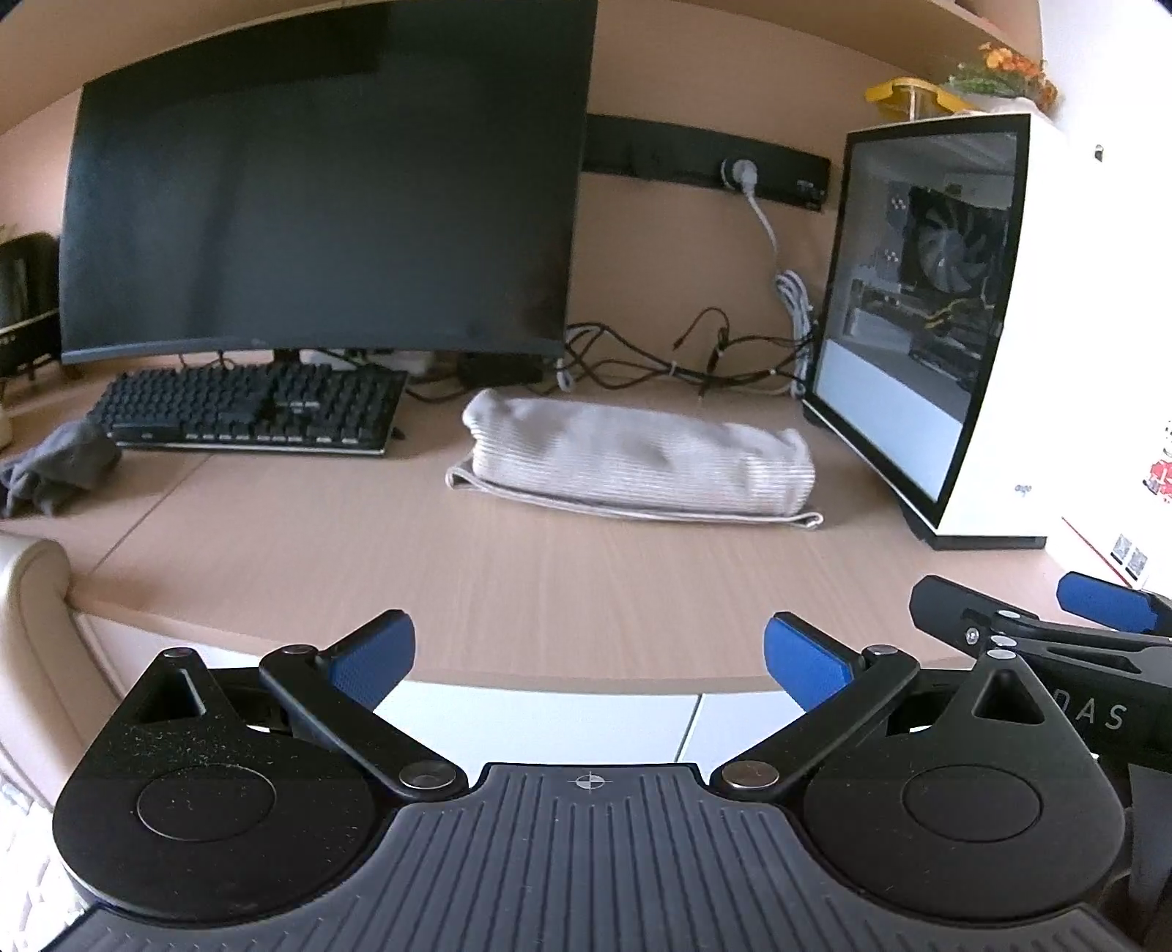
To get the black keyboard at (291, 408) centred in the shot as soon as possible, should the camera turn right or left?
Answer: Left.
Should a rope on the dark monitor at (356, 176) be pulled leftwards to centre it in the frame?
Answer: No.
